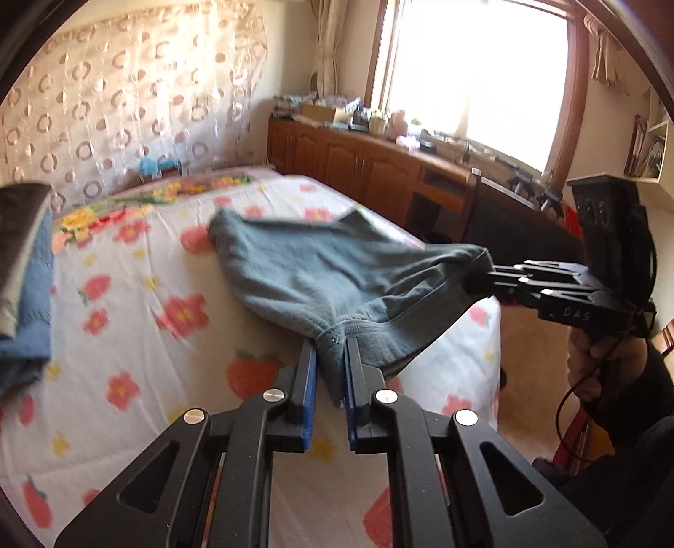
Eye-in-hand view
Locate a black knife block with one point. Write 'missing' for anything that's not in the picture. missing
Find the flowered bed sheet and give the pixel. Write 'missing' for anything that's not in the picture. (139, 337)
